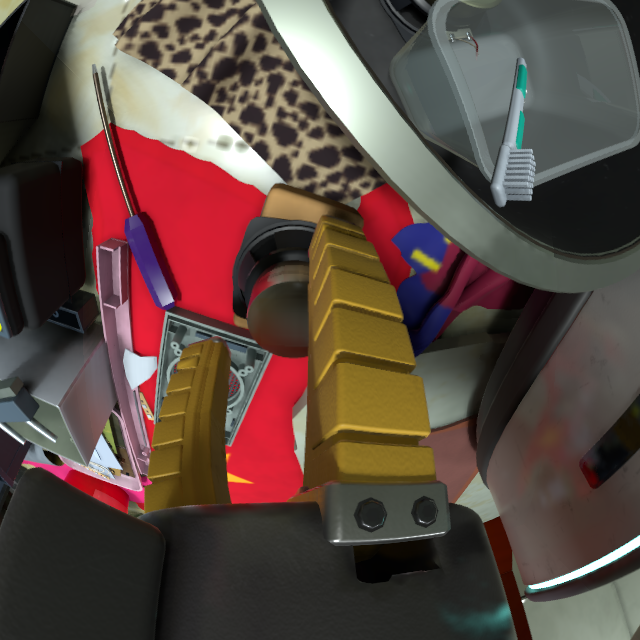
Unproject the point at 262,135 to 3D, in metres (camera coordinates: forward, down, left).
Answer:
(0.162, -0.115, 0.036)

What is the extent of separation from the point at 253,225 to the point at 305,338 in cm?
7.1

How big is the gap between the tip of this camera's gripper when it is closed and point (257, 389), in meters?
0.162

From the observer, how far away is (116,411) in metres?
0.267

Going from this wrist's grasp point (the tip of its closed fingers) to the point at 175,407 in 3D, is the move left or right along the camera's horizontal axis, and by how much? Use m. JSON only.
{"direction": "left", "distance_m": 0.046}

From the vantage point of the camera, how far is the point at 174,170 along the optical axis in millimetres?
167

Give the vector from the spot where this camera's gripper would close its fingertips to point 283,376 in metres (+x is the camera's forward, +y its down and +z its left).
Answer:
(0.134, 0.045, 0.024)

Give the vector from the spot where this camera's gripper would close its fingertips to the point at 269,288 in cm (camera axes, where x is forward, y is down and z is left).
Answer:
(-0.4, -2.2, 1.3)

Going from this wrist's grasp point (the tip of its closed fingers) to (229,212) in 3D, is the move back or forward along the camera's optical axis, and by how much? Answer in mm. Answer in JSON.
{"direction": "forward", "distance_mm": 48}

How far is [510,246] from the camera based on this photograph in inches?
3.01

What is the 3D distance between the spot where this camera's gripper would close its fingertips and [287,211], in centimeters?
7.3

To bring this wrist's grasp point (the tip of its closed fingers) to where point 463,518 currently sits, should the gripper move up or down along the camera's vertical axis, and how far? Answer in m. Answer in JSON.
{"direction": "down", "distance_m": 0.027}

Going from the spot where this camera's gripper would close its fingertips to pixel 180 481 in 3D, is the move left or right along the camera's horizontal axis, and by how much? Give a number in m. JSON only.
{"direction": "left", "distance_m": 0.033}

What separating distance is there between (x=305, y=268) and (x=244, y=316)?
0.071m

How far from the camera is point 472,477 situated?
422mm

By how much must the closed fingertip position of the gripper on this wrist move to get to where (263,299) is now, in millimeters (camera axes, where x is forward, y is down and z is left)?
(-1, -17, 17)

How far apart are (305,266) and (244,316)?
0.070 meters

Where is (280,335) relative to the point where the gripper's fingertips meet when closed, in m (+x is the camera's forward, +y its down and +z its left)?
(0.011, 0.001, 0.010)

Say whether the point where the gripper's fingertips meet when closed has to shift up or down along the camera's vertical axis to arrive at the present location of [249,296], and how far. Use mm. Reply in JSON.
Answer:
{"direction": "up", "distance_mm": 21}

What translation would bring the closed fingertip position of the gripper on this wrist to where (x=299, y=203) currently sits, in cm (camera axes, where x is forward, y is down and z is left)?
(2.0, -7.3, 0.2)
